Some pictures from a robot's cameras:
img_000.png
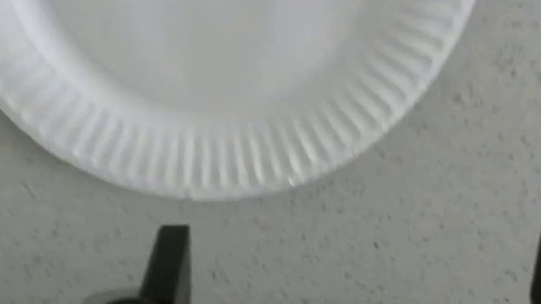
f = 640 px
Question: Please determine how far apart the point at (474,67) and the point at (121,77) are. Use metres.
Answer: Around 0.165 meters.

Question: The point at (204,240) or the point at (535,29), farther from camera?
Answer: the point at (204,240)

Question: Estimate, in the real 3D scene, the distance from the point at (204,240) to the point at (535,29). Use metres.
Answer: Somewhere around 0.196 meters.

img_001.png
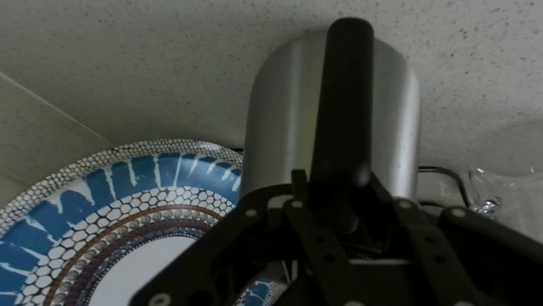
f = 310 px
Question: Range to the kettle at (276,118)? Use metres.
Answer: Close to 0.194 meters.

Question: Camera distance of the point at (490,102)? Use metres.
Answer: It's about 0.289 meters away.

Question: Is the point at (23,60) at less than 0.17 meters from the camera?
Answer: no

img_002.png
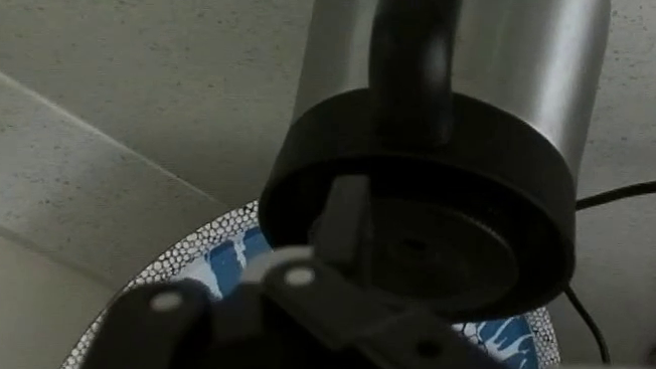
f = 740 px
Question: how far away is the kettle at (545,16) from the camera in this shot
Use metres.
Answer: Depth: 0.307 meters.

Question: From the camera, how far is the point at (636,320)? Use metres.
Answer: The depth is 0.668 meters.

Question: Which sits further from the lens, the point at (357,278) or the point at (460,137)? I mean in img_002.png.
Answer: My answer is the point at (460,137).

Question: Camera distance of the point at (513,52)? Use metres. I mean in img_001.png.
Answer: Depth: 0.245 meters.

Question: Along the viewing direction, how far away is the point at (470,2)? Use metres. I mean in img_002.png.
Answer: 0.300 meters, roughly.

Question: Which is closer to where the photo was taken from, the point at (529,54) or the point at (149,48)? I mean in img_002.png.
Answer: The point at (529,54) is nearer the lens.

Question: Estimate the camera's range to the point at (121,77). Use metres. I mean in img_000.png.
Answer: It's 0.299 meters away.

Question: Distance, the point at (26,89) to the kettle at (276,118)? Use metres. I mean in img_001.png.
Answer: I'd say 0.366 meters.

